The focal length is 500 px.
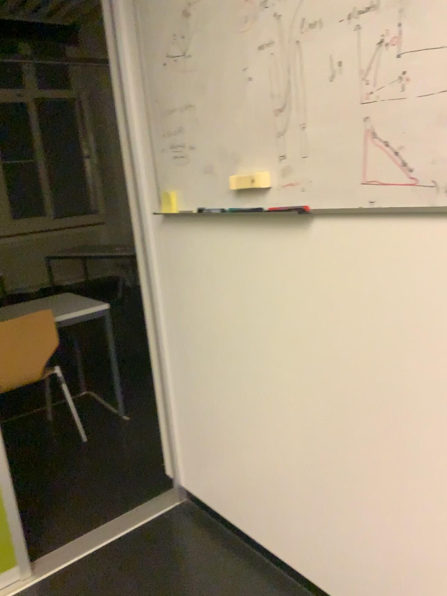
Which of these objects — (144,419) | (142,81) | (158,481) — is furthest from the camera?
(144,419)

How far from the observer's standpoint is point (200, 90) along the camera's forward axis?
1.53 m

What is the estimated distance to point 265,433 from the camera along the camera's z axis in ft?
5.46

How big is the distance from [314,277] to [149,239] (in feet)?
2.66

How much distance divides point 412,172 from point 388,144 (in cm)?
8

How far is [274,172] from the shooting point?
1.35 m

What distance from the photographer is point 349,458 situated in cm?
139

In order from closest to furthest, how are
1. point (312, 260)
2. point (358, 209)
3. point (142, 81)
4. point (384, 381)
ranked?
point (358, 209) < point (384, 381) < point (312, 260) < point (142, 81)

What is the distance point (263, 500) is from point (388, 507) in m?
0.58

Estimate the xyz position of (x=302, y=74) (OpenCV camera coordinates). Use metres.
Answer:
(0.19, -0.52, 1.21)

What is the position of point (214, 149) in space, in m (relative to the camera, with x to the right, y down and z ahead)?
(-0.03, -0.44, 1.54)

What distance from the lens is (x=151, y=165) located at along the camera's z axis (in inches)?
71.9

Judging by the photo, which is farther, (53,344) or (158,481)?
(53,344)

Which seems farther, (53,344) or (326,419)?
(53,344)

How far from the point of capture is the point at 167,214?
183 cm

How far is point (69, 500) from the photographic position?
2.30m

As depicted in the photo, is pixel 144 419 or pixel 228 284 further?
pixel 144 419

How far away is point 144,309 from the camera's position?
6.84 feet

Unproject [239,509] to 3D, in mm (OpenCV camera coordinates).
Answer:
(67, 840, 1921)

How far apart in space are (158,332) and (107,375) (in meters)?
1.75

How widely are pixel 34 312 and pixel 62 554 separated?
4.23 ft

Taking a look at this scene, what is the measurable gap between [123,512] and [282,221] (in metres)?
1.53

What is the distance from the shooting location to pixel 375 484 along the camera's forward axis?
133 cm
